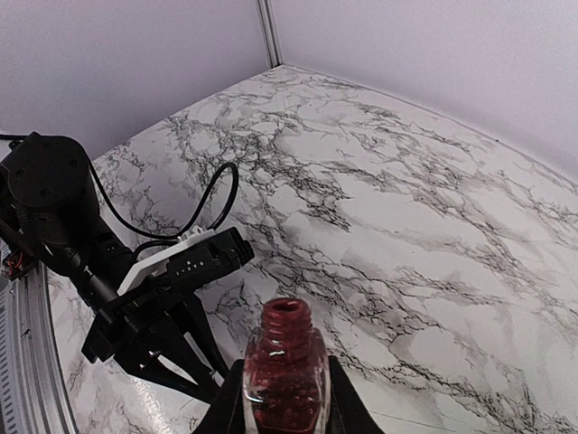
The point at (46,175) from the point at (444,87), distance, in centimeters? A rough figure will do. 61 cm
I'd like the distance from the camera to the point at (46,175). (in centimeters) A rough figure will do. 16 cm
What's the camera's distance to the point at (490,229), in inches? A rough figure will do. 13 in
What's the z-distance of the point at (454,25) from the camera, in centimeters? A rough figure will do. 41 cm
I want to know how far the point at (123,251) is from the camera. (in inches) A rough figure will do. 9 in
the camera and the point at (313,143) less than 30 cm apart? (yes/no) No
